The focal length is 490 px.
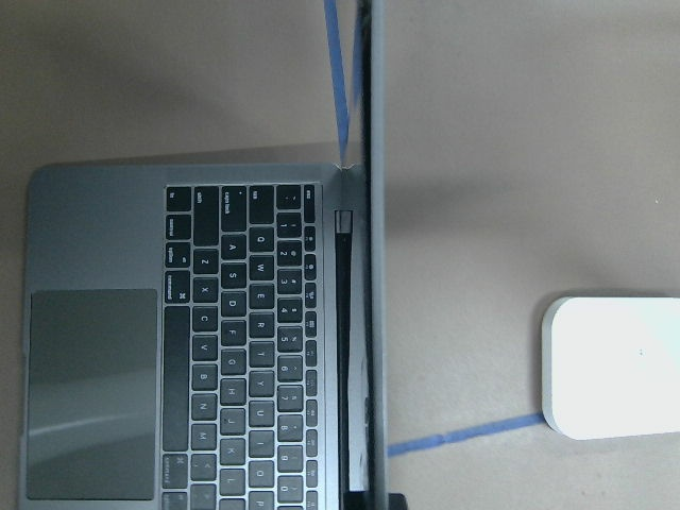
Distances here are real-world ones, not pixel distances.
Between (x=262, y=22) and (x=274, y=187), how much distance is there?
0.447 feet

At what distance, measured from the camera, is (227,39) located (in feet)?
1.239

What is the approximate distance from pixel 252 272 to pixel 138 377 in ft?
0.339

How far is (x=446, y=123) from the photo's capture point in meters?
0.420

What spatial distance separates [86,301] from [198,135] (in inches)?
5.58

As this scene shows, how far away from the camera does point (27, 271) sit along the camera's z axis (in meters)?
0.333

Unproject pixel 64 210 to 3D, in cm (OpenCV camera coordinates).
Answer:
(-19.0, -3.2, 34.0)

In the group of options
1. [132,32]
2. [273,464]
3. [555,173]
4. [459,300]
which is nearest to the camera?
[273,464]

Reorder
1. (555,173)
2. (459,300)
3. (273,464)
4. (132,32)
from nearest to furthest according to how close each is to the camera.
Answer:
(273,464), (132,32), (459,300), (555,173)

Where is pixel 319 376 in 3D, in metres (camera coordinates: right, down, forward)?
(-0.014, 0.081, 0.336)

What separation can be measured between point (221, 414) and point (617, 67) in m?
0.467

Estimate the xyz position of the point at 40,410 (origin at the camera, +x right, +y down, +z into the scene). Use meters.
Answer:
(-0.200, 0.102, 0.328)

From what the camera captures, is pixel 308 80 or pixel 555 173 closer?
pixel 308 80

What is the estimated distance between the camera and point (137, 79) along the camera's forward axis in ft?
1.181

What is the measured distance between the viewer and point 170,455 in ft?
1.072

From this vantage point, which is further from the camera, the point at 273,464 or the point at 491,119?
the point at 491,119

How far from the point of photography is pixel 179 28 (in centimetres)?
36.9

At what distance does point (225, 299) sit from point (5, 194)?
0.165 meters

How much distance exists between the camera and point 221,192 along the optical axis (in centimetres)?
35.4

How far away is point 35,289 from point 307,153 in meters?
0.215

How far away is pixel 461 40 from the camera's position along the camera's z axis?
0.427m

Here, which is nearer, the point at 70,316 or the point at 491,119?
the point at 70,316

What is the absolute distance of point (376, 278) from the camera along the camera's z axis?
4.43 inches
